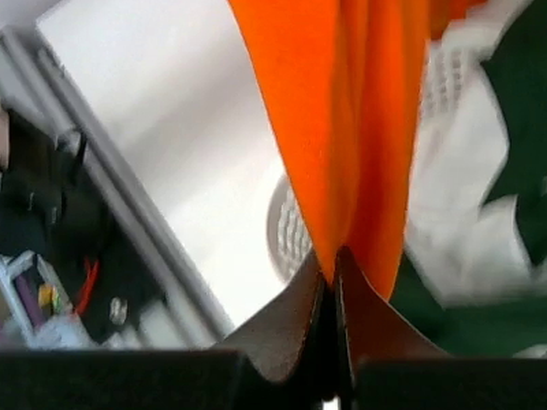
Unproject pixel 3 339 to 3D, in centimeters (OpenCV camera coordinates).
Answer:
(-22.4, 11.2, 47.7)

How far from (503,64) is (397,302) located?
145 millimetres

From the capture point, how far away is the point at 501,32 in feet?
1.086

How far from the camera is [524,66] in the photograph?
0.277 m

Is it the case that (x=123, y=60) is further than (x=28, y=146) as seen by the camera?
Yes

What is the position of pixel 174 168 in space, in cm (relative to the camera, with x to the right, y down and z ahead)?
(-8.7, -3.3, 49.3)

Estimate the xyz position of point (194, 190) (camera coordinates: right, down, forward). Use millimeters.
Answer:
(-67, -13, 476)

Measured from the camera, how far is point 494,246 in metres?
0.288

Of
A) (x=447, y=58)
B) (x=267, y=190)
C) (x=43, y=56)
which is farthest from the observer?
(x=43, y=56)

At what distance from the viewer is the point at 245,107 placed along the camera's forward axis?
49.4 centimetres

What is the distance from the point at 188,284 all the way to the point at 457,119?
0.257 m

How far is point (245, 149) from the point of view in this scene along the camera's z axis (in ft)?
1.558

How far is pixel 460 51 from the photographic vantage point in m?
0.365

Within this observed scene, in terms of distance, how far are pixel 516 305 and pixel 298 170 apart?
0.593 feet

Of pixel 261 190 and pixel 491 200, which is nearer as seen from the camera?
pixel 491 200

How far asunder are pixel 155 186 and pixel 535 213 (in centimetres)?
32.8

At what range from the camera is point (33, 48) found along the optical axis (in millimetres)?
645

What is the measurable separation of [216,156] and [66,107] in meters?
0.197

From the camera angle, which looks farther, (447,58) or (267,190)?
(267,190)

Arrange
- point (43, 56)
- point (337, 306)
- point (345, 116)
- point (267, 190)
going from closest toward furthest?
1. point (337, 306)
2. point (345, 116)
3. point (267, 190)
4. point (43, 56)

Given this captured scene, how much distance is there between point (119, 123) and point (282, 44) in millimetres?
436

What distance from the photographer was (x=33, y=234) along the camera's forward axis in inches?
16.00

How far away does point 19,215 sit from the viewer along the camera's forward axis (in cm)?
38.6
